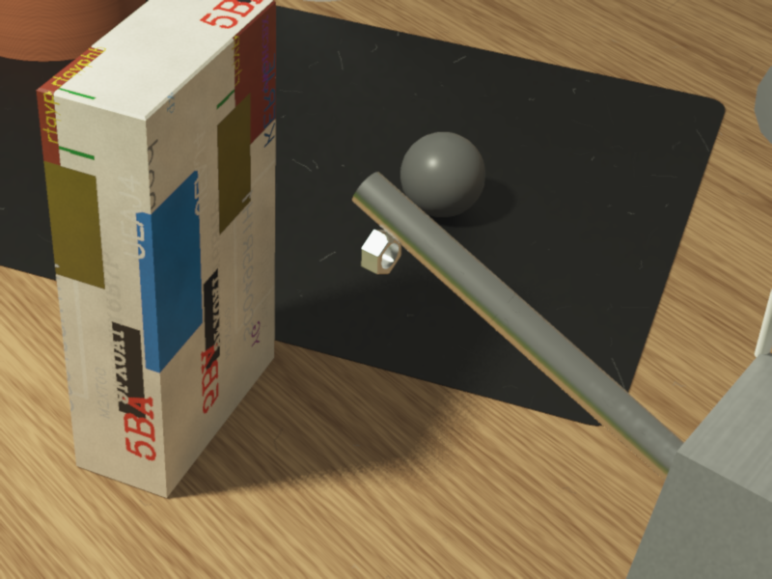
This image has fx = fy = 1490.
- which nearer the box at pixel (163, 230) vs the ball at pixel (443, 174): box
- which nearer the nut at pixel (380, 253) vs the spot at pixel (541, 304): nut at pixel (380, 253)
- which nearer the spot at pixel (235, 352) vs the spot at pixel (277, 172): spot at pixel (235, 352)
